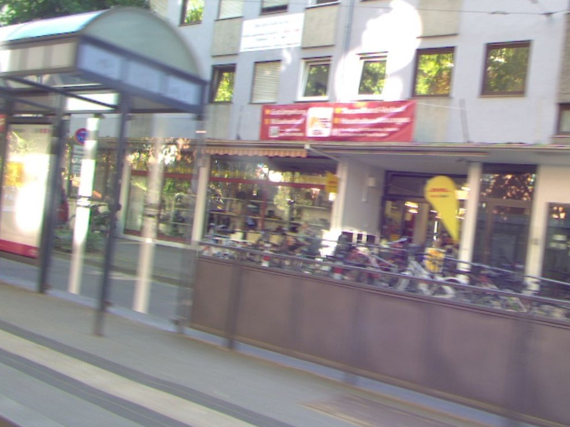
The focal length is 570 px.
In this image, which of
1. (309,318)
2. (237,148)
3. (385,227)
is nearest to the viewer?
(309,318)

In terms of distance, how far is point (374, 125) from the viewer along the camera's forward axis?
14052 millimetres

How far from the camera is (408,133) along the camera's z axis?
13392mm

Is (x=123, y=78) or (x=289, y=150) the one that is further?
(x=289, y=150)

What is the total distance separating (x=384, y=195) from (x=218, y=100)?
7.02 m

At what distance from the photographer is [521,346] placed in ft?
12.3

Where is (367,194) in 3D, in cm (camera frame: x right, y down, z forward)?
(248, -56, 1701)

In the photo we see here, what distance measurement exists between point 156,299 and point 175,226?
43.0 ft

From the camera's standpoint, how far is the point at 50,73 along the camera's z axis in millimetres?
5447

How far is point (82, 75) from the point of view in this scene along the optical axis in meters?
5.30

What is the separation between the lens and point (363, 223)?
17.0 m

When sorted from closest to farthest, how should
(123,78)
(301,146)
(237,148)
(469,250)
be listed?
(123,78), (469,250), (301,146), (237,148)

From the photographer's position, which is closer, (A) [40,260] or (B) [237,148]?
(A) [40,260]

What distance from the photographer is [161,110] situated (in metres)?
6.64

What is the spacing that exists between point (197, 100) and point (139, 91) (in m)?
0.66

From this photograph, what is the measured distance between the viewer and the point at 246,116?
19.1 metres

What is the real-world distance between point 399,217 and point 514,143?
15.5 feet

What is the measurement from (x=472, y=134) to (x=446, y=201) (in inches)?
68.9

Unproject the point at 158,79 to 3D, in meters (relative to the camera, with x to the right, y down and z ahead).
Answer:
(-1.16, -1.21, 5.79)

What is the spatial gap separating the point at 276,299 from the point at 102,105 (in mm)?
3117

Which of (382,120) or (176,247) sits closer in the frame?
(382,120)

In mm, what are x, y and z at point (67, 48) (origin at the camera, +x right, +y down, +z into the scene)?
(-1786, -1331, 5305)

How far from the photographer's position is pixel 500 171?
14.5 metres
